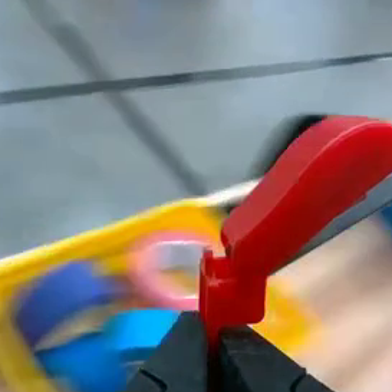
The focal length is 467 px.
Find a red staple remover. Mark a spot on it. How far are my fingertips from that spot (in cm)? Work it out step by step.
Where the fingertips would meet: at (206, 344), depth: about 11.0 cm
Red staple remover: at (312, 181), depth: about 8.0 cm
Forward = object depth - fingertip depth = 8.0 - 11.0 = -3.0 cm
Right of the fingertips: about 1.6 cm
Down from the fingertips: about -3.3 cm
Distance = sqrt(forward^2 + right^2 + down^2) = sqrt((-3.0)^2 + 1.6^2 + (-3.3)^2) = 4.7 cm
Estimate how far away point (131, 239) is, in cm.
26.9
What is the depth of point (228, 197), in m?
0.388
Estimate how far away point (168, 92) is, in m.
2.197
